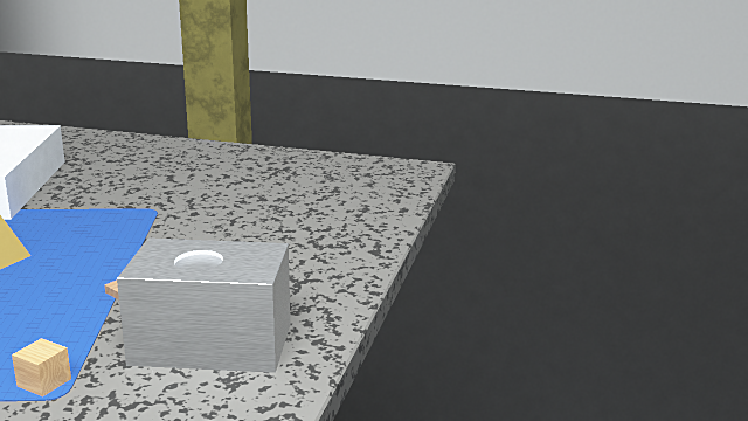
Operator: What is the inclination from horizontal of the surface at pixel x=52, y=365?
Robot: 89°
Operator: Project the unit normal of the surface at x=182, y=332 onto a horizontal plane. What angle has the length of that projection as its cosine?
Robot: 0°
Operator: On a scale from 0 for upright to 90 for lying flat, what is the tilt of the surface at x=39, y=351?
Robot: 90°
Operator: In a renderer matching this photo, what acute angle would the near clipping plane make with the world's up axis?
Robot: 22°
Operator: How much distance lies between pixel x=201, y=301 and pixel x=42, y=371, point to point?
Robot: 5 inches
